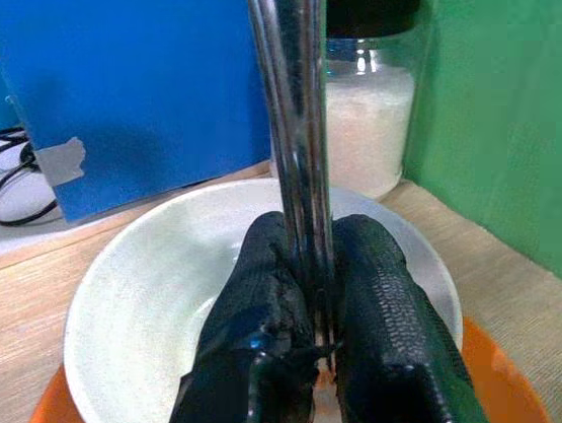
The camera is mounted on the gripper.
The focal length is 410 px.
Which of these is closer to the viewer: the spot at pixel <163, 383> or the spot at pixel <488, 202>? Answer in a sentence. Answer: The spot at pixel <163, 383> is closest.
Need depth of the spot at pixel <483, 139> from the camera. Answer in a sentence. Answer: The spot at pixel <483, 139> sits about 10.2 inches away.
Please report the distance between the lens and the spot at pixel <250, 235>. Tell me briefly. Answer: 3.3 inches or so.
